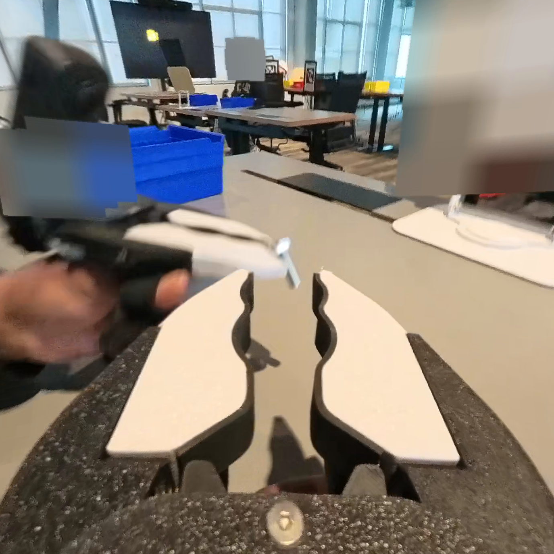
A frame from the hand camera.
1. Estimate the camera's range to the spot at <323, 234>. (Unit: centimetres)
Its depth is about 47.1 centimeters.
2. Using depth, how far is the spot at <199, 161> from the spot at <431, 272>? (Unit: centimetres)
It comes to 41.8 centimeters.
3. what depth is the spot at <431, 272> at
(Unit: centimetres)
37.3 centimeters or so.
4. Is the spot at <233, 394> more remote from the camera than the spot at <199, 161>? Write 1 for yes and 0 for no.
0
